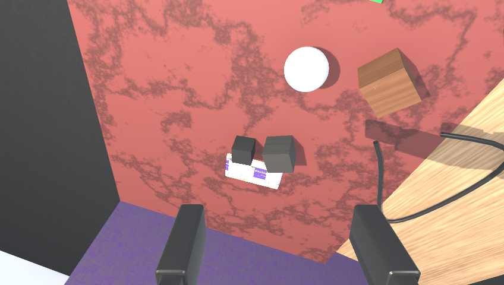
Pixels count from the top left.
[INFO] planar fingertip move to pixel (301, 14): Right 33 millimetres, then up 82 millimetres.
[INFO] the cube near (279, 154) offset from the fingertips along pointing direction: 210 millimetres.
[INFO] the card near (252, 173) side-to-side offset from the fingertips: Left 14 millimetres.
[INFO] the cube near (243, 150) from gripper fingertips: 245 millimetres.
[INFO] TCP centering move for the ball near (306, 69): Right 36 millimetres, then up 37 millimetres.
[INFO] TCP line-up move for the block near (388, 84): Right 107 millimetres, then up 27 millimetres.
[INFO] gripper-closest of pixel (378, 88) and pixel (151, 173): Pixel (378, 88).
